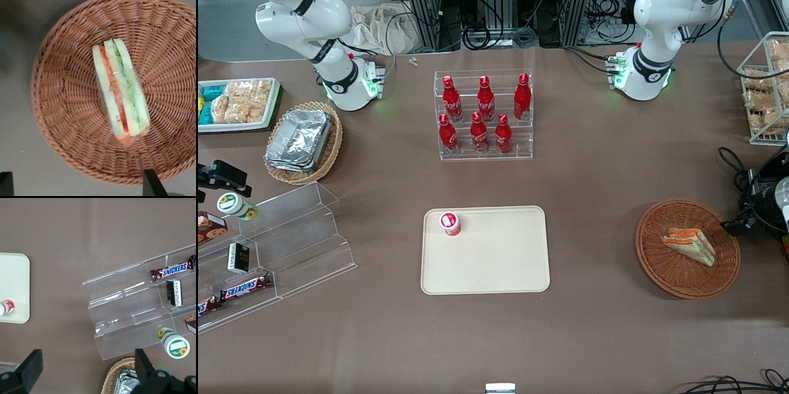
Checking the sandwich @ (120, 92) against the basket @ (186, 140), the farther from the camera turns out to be the basket.
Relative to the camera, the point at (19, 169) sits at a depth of 43.9 cm.
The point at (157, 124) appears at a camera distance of 37.3 cm.
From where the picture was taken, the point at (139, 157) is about 38.1 cm away.
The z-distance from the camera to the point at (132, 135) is 25.6 cm.
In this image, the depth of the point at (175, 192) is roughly 41.9 cm.
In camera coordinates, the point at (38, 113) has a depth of 34.5 cm.
